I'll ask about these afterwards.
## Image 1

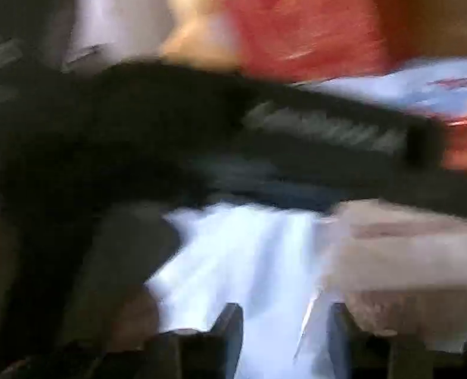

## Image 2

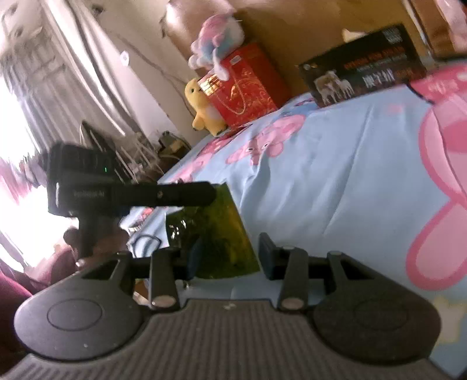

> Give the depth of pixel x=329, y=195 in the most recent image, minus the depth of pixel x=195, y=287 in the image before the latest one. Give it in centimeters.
-9.1
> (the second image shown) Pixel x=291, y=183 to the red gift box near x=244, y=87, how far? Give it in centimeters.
43.4
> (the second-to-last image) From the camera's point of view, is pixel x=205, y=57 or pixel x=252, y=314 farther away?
pixel x=205, y=57
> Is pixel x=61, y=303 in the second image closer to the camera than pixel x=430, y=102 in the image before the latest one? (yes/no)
yes
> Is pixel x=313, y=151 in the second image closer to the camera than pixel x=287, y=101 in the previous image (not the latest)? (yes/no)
no
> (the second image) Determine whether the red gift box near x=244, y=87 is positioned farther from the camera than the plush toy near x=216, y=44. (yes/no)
yes
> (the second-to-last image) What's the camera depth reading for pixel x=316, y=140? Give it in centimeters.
10.0
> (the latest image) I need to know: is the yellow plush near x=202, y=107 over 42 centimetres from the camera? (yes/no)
yes
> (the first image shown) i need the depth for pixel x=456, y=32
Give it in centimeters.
47.8
